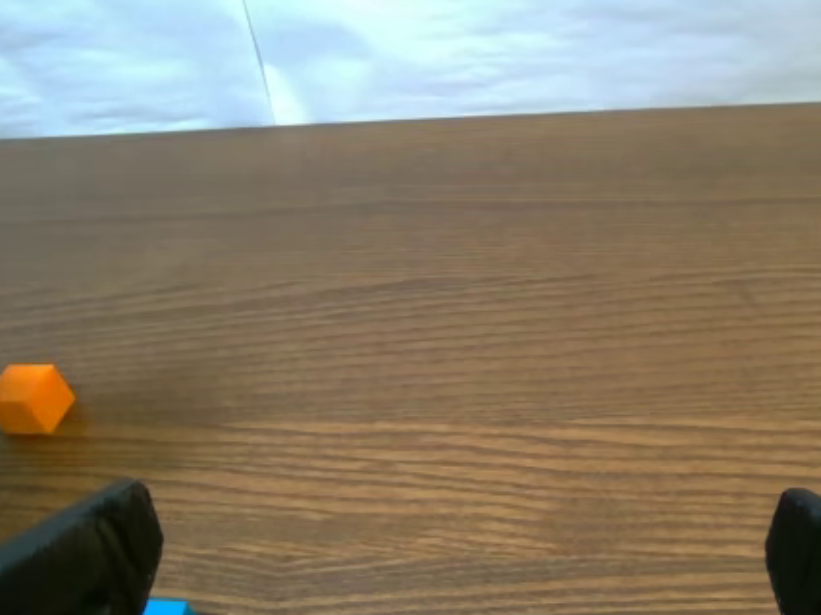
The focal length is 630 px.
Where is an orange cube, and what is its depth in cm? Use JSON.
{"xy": [29, 398], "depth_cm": 32.2}
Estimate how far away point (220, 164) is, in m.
0.570
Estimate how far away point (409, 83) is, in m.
0.596
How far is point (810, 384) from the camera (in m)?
0.320
